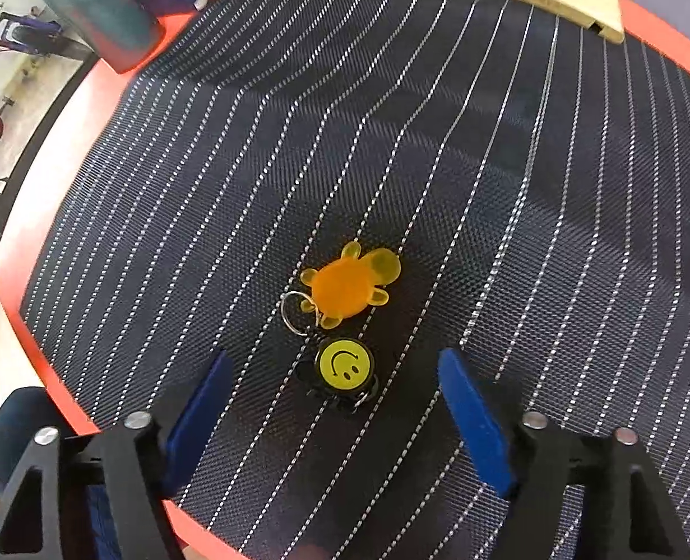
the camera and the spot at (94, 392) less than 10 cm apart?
no
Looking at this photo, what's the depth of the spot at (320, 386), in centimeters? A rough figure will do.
roughly 14 cm
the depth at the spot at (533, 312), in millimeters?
roughly 131 mm
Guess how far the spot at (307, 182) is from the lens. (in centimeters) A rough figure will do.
roughly 16 cm
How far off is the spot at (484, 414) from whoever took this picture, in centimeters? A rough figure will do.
roughly 8 cm
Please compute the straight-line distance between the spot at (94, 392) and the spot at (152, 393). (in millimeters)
roughly 53 mm
